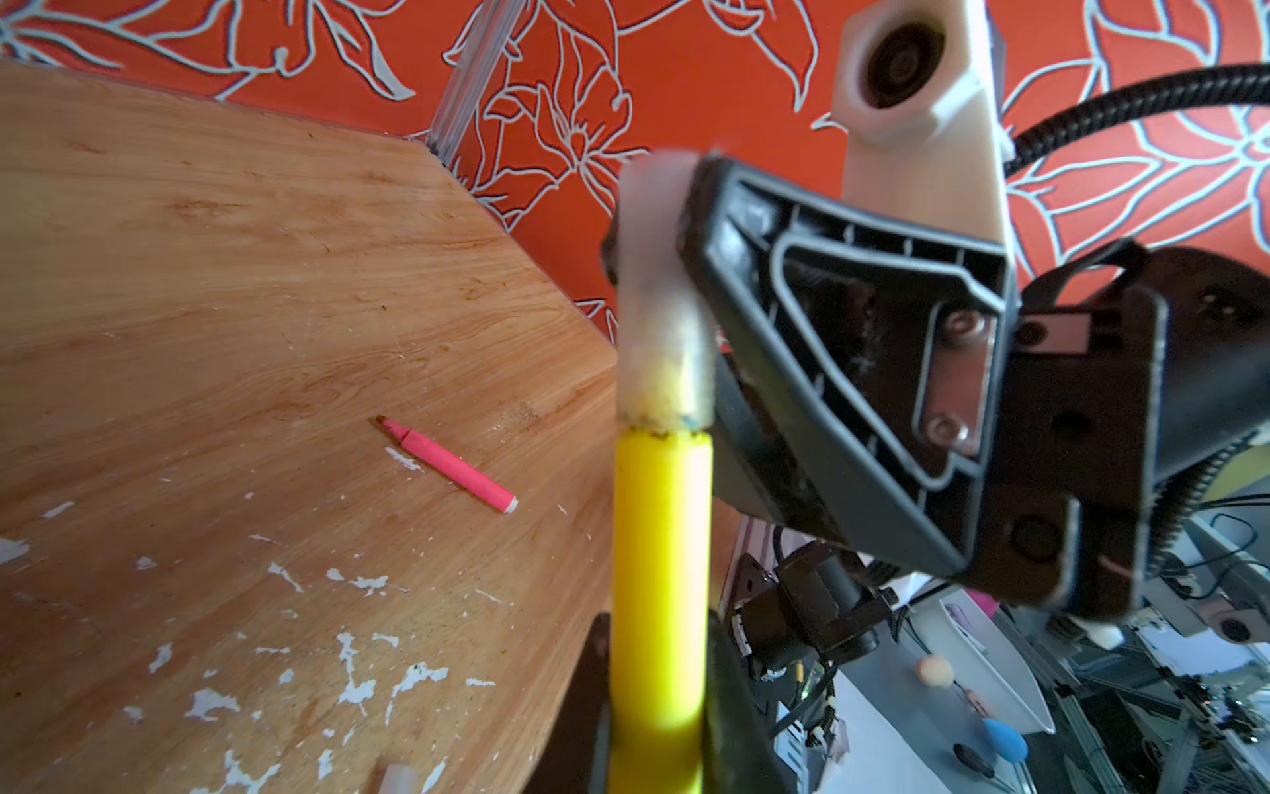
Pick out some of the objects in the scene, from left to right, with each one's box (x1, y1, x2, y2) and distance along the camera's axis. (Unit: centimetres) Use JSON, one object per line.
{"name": "pink marker", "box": [378, 416, 518, 514], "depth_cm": 34.4}
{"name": "translucent plastic cap", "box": [616, 152, 716, 432], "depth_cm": 6.2}
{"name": "white plastic bin", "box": [912, 590, 1055, 735], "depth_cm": 67.1}
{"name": "beige ball", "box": [916, 654, 954, 688], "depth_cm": 63.3}
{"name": "blue ball", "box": [983, 719, 1029, 764], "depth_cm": 63.0}

